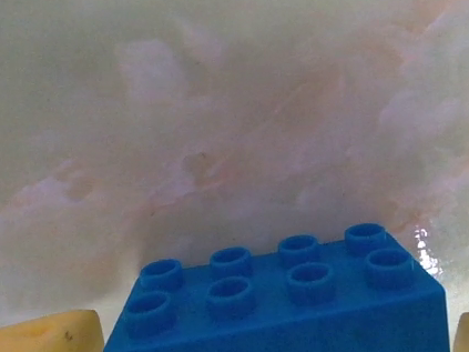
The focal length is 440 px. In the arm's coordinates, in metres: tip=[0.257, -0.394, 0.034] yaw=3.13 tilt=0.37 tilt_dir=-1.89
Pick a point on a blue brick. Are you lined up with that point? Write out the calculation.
Blue brick: at (273, 331)
Where the gripper would land: (277, 305)
Error right in the image: about -0.003 m
Error up in the image: about 0.004 m
Image right, in the arm's axes = (cos(yaw), sin(yaw)) = (cos(3.13), sin(3.13)) = (-1.000, 0.012)
Image up, in the arm's axes = (-sin(yaw), cos(yaw)) = (-0.012, -1.000)
Move = error right * image right + error up * image up = -0.003 * (-1.000, 0.012) + 0.004 * (-0.012, -1.000) = (0.003, -0.004) m
Target = tip + move = (0.257, -0.394) + (0.003, -0.004) = (0.260, -0.398) m
Length of the move = sqrt(0.003^2 + (-0.004)^2) = 0.005 m
Lined up (within 0.02 m)? 0.005 < 0.02, so yes
